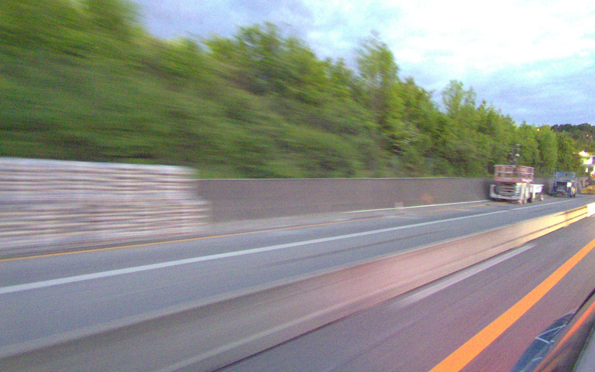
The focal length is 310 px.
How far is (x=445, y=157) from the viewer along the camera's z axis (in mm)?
26196

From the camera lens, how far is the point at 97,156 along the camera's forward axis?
11003mm

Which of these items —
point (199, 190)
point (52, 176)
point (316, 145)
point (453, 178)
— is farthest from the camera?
point (453, 178)

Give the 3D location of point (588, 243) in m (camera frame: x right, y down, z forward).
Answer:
(7.35, 1.40, 8.06)

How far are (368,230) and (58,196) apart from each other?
26.6 feet

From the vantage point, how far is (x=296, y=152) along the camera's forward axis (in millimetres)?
14586

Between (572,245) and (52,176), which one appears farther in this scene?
(572,245)

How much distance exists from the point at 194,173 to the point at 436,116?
23.4m

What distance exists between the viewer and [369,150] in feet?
62.5

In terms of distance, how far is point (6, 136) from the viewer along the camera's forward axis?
8528 millimetres

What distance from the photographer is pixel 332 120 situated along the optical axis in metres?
19.0

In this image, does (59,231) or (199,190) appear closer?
(59,231)

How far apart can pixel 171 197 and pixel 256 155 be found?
20.0 ft

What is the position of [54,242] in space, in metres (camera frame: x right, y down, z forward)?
(-5.00, 1.12, 6.41)

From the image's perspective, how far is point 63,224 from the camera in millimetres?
6533

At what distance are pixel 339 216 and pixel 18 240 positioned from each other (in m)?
9.98

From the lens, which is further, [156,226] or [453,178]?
[453,178]

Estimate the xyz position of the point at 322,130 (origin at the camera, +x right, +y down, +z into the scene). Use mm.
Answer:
(1392, -3026, 17769)

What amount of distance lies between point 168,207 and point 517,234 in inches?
339

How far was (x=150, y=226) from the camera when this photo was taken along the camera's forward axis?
7686mm

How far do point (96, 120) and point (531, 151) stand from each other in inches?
2074

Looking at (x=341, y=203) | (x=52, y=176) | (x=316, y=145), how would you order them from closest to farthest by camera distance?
1. (x=52, y=176)
2. (x=341, y=203)
3. (x=316, y=145)

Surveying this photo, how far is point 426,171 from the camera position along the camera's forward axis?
24.5 m
